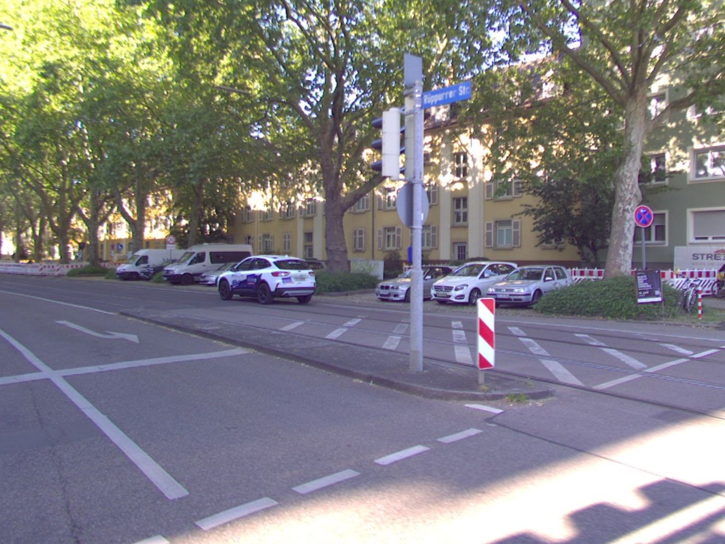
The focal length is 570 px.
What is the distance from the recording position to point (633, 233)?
57.3 ft

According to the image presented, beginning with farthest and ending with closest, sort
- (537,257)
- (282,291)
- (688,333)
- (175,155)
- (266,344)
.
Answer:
(175,155) → (537,257) → (282,291) → (688,333) → (266,344)

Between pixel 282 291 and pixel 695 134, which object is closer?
pixel 282 291

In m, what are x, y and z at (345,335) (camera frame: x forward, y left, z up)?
(12.22, 0.33, -1.31)

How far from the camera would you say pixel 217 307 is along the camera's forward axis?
2102 centimetres

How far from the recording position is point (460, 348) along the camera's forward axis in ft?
32.8

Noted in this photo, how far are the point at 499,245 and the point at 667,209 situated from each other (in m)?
10.5

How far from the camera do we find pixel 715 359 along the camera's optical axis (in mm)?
8765

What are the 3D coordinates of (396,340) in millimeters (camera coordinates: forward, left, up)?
(11306, -676, -1328)

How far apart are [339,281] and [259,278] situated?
7281 millimetres

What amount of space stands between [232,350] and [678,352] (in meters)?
7.63

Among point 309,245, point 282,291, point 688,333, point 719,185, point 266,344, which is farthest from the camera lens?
point 309,245

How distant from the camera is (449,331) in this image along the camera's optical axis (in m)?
12.9

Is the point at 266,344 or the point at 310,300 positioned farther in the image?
the point at 310,300

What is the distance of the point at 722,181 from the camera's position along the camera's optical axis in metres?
24.5

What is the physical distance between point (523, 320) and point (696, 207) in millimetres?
14520

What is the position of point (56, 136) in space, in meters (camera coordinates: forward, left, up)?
(45.82, 23.78, 10.32)

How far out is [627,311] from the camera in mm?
15158

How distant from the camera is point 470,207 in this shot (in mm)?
35989

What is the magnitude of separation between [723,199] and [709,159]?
2.02 m

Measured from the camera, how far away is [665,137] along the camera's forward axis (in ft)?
86.5

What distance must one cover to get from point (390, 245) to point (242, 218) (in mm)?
21368

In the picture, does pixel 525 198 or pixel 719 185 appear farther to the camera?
pixel 525 198
